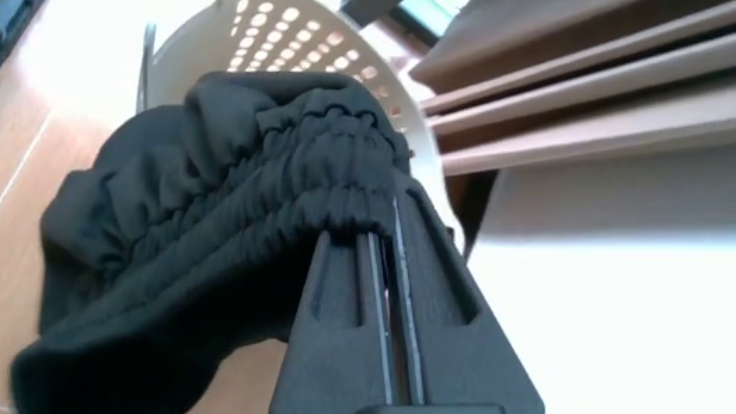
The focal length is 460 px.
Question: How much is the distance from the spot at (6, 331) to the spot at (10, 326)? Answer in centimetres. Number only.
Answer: 0.9

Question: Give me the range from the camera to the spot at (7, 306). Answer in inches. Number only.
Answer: 23.9

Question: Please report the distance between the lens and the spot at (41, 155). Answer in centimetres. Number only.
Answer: 63.4

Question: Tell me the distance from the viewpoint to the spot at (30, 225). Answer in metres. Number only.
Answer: 0.625

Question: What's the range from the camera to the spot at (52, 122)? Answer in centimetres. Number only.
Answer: 64.2

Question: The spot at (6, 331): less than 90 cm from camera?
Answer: yes

